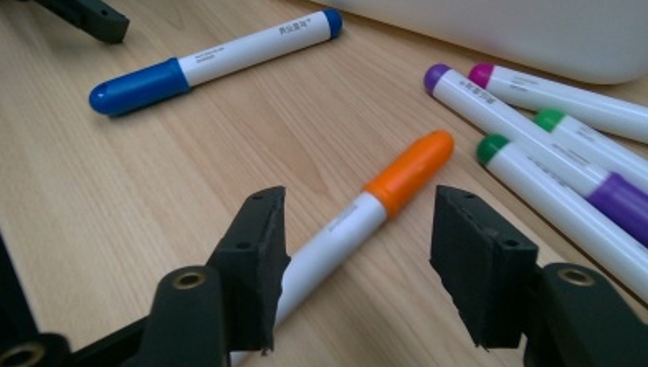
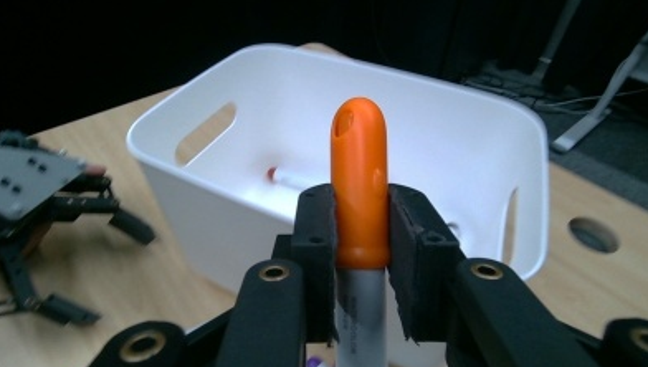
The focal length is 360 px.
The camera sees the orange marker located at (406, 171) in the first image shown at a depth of 15 centimetres.
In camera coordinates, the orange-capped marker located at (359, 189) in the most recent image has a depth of 10 centimetres.
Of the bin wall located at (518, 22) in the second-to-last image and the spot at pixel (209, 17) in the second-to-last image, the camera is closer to the bin wall located at (518, 22) in the second-to-last image.
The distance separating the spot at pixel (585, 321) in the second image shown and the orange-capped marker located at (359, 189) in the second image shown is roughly 33 centimetres.
